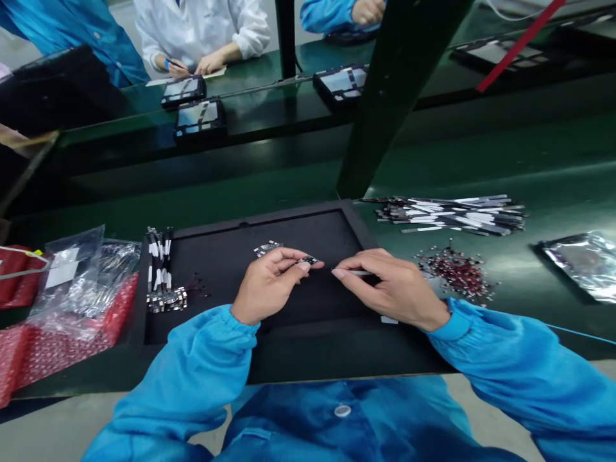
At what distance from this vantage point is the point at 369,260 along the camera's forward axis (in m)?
0.25

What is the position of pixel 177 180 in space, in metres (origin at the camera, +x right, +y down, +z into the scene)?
(-0.485, -0.256, 0.677)

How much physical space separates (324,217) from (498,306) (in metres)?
0.29

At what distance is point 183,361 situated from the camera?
0.663 ft

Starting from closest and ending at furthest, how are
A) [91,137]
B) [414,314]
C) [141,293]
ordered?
[414,314]
[141,293]
[91,137]

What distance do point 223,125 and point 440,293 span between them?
0.74 meters

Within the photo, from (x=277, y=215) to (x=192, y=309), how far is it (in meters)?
0.26

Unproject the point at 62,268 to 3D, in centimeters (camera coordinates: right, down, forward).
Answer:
(-50.6, 10.5, 32.0)

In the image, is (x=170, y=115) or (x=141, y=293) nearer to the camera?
(x=141, y=293)

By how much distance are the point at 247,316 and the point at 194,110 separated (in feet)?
2.69

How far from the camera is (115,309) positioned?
0.936 ft

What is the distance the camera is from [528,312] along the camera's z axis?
0.34 metres

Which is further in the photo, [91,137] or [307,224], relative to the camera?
[91,137]

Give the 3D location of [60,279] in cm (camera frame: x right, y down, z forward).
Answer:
(-48.9, 12.9, 30.7)

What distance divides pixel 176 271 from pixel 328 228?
302 millimetres

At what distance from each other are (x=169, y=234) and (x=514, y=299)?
1.875 feet

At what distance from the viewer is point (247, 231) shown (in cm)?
38.0

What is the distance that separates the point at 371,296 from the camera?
0.24 m

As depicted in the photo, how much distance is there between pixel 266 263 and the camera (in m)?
0.25

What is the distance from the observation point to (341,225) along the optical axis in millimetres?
393

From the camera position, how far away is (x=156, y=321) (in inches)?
11.25

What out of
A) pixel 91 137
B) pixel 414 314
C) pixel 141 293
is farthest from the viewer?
pixel 91 137

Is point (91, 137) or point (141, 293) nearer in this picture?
point (141, 293)
